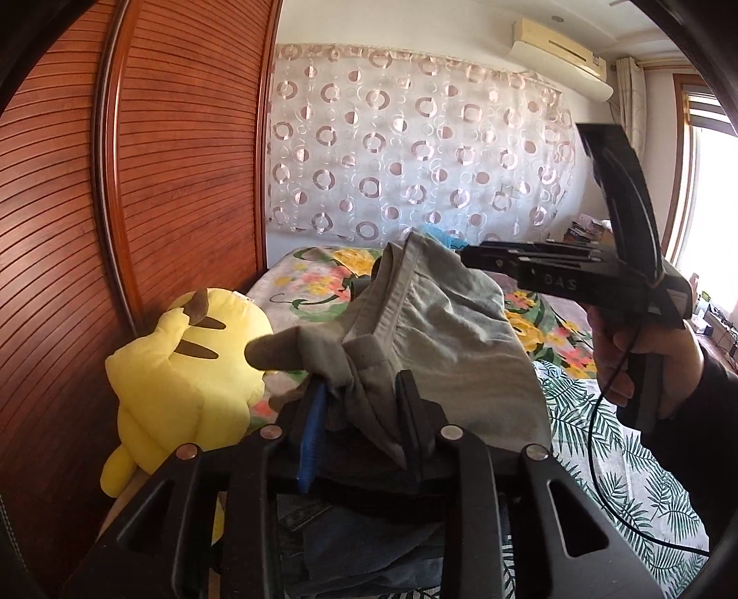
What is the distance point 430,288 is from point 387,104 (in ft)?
6.00

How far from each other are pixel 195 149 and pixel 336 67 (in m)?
1.46

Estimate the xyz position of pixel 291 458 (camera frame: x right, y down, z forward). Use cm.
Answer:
(-1.9, 3.9, 6.7)

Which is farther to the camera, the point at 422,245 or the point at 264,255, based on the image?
the point at 264,255

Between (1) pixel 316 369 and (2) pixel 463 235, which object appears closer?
(1) pixel 316 369

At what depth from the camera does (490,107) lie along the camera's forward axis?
139.7cm

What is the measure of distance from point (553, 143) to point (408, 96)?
3.530 feet

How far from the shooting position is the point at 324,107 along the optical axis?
150.6 cm

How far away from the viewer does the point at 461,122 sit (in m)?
1.49

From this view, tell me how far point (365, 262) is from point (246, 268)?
472mm

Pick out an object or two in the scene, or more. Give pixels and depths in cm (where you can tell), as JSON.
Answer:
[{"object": "patterned curtain", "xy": [415, 152], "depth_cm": 163.5}, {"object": "grey pants", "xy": [438, 332], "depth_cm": 18.6}, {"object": "leaf-print sheet", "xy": [623, 461]}, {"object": "yellow plush toy", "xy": [185, 369], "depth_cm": 36.7}, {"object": "wooden slatted wardrobe", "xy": [175, 161], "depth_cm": 48.2}]

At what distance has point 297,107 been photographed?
4.942 ft

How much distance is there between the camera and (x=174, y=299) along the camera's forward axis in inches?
23.00

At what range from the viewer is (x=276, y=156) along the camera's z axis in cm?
168.6

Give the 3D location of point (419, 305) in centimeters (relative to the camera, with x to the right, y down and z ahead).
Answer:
(4.1, -0.4, 19.9)

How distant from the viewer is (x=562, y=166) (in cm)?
149.0

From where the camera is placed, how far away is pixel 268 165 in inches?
67.64

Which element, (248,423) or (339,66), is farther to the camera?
(339,66)
